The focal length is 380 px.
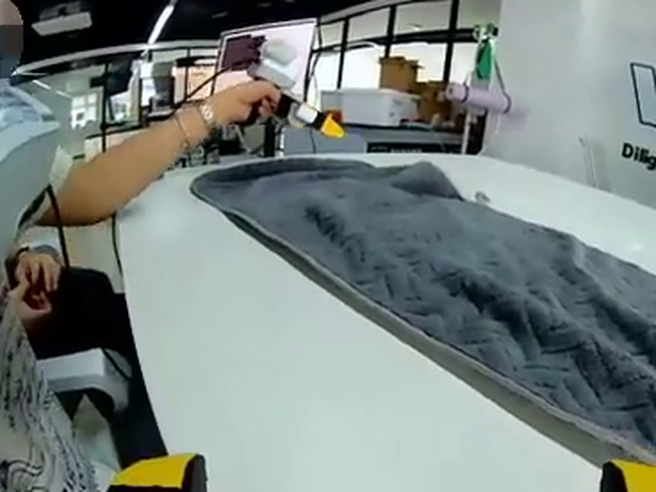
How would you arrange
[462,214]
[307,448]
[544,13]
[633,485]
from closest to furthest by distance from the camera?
[633,485], [307,448], [462,214], [544,13]

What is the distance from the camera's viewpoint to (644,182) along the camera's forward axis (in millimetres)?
2109

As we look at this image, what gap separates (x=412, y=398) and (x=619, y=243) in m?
0.47

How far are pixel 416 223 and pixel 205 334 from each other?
0.27m

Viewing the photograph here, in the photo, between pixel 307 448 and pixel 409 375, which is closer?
pixel 307 448

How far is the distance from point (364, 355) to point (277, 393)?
0.06 metres

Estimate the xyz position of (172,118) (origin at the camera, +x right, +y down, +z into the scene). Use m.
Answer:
(-0.234, -0.187, 0.498)

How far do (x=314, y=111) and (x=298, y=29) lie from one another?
0.53 meters

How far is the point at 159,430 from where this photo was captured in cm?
15.0

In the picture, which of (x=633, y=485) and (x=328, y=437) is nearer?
(x=633, y=485)

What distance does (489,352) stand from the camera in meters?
0.20

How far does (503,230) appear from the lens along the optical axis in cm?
41.1

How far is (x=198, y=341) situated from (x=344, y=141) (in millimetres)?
2488

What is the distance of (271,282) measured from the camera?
0.29m

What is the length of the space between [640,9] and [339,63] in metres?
4.54

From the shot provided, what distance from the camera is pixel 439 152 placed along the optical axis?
2879mm

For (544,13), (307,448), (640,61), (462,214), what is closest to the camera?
(307,448)

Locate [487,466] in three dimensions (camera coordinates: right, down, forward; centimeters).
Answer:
(6.5, 9.4, 13.0)

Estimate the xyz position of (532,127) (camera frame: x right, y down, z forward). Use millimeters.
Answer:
(1620, -1024, 2660)

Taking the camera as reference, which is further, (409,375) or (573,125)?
(573,125)

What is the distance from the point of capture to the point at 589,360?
6.60 inches

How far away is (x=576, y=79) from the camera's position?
2284 millimetres

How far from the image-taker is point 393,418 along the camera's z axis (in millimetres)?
162
